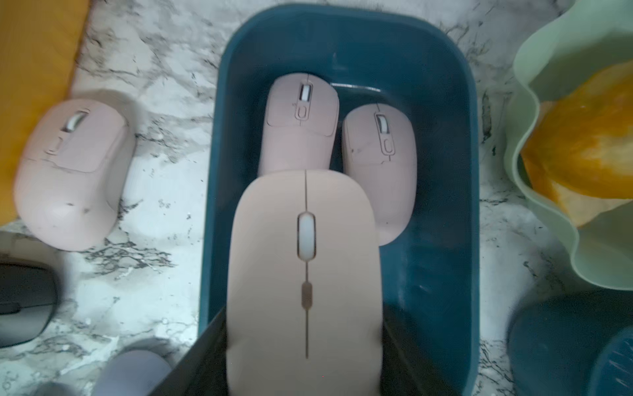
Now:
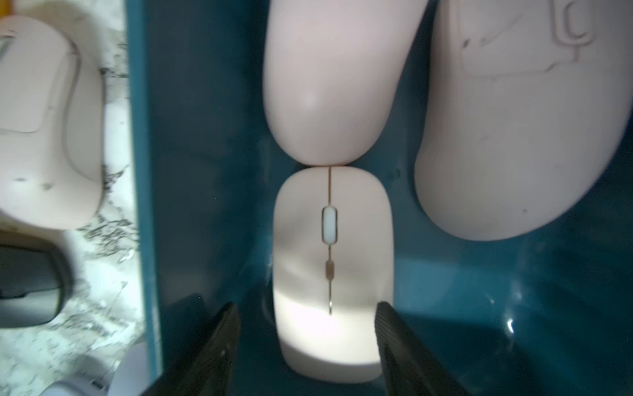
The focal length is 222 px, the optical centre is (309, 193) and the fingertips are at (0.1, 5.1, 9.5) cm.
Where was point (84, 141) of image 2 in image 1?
[116, 181]
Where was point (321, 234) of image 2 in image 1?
[297, 248]
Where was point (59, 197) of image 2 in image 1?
[89, 220]
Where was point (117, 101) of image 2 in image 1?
[143, 155]
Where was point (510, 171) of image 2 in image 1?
[374, 205]
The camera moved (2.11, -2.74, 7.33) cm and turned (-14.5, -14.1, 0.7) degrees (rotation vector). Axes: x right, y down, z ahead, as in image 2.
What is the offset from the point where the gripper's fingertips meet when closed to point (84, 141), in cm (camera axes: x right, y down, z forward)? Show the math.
In image 1: (116, 181)
Lens distortion: small
With the camera's turn undone = (116, 181) rotated by (14.5, 14.1, -0.7) degrees = (191, 131)
Parallax in x = 191 - 84 = 107 px
Pixels from centre = 191 - 309 = -118 px
Depth = (focal length × move right - pixels from centre × move ahead) / parallax = (222 × 2.11 - (-118) × 7.33) / 107 = (468.42 - (-864.94)) / 107 = 1333.36 / 107 = 12.5 cm
Right of the camera ≈ -12.7 cm
Down from the camera ≈ -2.7 cm
From the fingertips = (right, down, depth) - fingertips = (-12.7, -2.7, 12.5) - (0.1, 5.1, 9.5) = (-12.8, -7.8, 3.0) cm
Between the fingers? no
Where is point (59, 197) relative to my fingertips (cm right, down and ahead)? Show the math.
In image 1: (89, 220)
Lens distortion: small
With the camera's turn undone = (89, 220) rotated by (14.5, 14.1, -0.7) degrees = (177, 165)
Parallax in x = 177 - 59 = 118 px
Pixels from centre = 177 - 309 = -132 px
Depth = (focal length × move right - pixels from centre × move ahead) / parallax = (222 × 2.11 - (-132) × 7.33) / 118 = (468.42 - (-967.56)) / 118 = 1435.98 / 118 = 12.2 cm
Right of the camera = (x - centre x) × depth / focal length = (59 - 309) × 12.2 / 222 = -13.7 cm
Down from the camera = (y - centre y) × depth / focal length = (197 - 193) × 12.2 / 222 = 0.2 cm
From the fingertips = (right, down, depth) - fingertips = (-13.7, 0.2, 12.2) - (0.1, 5.1, 9.5) = (-13.8, -4.9, 2.7) cm
Between the fingers? no
